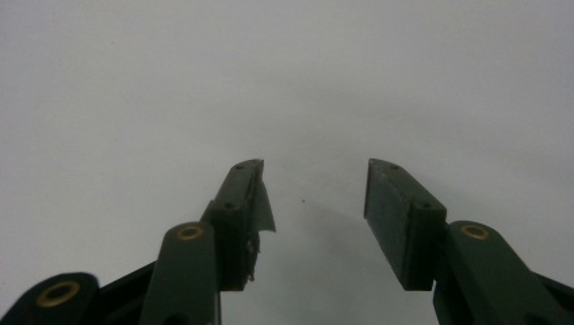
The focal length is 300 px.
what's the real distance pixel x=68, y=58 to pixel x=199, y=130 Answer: About 4.1 inches
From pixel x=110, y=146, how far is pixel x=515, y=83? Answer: About 9.1 inches
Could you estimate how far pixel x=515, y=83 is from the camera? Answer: About 6.5 inches
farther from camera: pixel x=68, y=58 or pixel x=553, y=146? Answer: Pixel x=68, y=58
